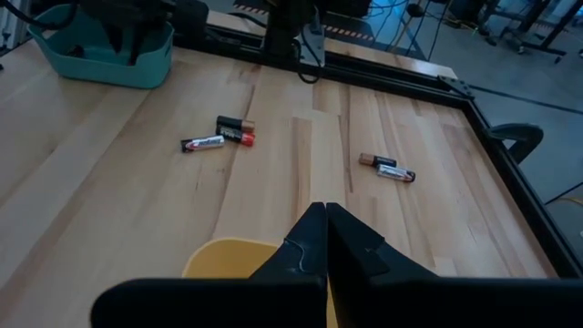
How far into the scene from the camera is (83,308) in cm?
22.0

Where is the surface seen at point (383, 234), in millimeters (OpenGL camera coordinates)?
(98, -74, -324)

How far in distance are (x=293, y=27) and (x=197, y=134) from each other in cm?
24.9

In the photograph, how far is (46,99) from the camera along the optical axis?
0.356 metres

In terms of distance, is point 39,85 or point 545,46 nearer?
point 39,85

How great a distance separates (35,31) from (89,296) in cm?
32.9

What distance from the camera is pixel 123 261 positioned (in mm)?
248

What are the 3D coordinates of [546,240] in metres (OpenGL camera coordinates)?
(0.309, -0.091, -0.359)

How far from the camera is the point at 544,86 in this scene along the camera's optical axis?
313.9 centimetres

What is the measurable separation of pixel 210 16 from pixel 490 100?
2839mm

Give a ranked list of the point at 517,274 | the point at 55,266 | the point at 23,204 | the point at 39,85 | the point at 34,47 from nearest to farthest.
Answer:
the point at 55,266 → the point at 23,204 → the point at 517,274 → the point at 39,85 → the point at 34,47

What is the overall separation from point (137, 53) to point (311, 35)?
1.027 ft

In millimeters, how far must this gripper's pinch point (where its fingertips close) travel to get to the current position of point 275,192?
226

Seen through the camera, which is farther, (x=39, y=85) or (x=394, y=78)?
(x=394, y=78)

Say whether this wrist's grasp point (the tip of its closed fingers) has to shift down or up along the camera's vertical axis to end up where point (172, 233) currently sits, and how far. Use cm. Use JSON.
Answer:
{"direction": "down", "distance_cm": 4.4}

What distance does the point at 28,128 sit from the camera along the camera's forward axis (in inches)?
12.64

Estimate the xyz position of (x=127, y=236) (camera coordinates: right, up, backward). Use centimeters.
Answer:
(-14.9, -6.2, -26.4)

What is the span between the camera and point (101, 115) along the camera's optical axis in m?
0.357

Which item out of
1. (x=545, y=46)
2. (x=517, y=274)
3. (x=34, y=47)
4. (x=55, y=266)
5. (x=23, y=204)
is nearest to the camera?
(x=55, y=266)

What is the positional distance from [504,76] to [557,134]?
958 millimetres

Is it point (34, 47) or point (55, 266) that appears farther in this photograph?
point (34, 47)

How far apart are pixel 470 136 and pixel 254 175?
0.387 m

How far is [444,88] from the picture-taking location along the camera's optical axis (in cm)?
57.6

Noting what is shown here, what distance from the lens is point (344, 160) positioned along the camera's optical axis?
393mm

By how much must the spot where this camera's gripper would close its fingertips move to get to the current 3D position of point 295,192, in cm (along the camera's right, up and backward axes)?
(-0.9, -1.1, -23.0)

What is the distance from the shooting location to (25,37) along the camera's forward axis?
0.424 m

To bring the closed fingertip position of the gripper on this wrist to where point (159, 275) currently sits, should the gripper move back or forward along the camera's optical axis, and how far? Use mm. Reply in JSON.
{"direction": "forward", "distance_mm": 137}
